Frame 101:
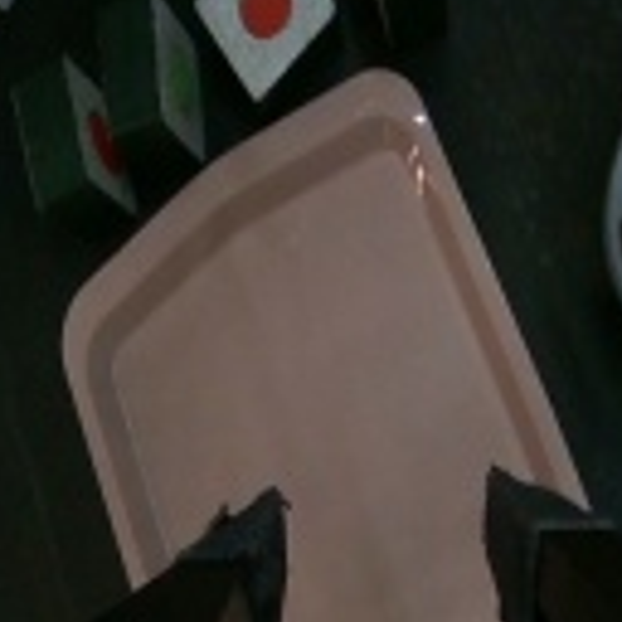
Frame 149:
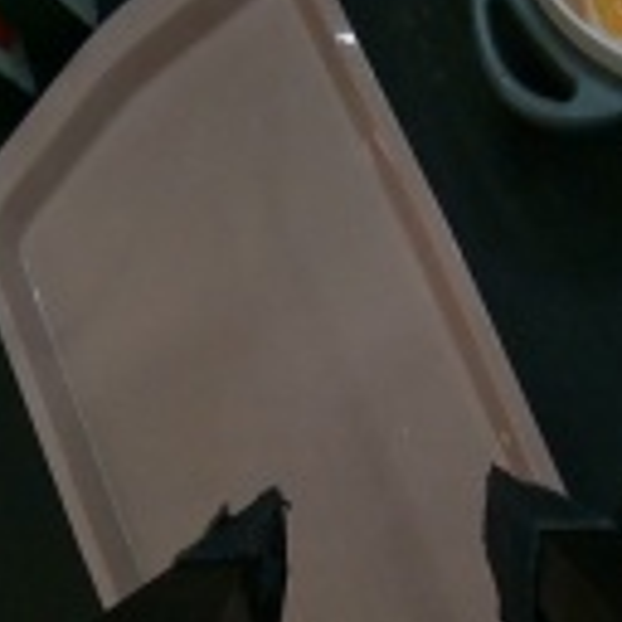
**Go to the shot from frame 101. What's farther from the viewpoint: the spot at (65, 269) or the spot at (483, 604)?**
spot at (65, 269)

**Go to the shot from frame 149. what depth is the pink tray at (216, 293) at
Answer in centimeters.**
27.3

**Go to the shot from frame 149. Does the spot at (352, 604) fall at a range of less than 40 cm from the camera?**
yes

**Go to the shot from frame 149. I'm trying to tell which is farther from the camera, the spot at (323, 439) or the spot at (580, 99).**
spot at (323, 439)

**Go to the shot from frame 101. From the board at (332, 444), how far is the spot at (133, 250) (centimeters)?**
9.2

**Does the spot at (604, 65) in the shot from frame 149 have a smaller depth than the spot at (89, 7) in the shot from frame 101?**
yes

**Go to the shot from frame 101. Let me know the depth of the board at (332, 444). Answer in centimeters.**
26.9

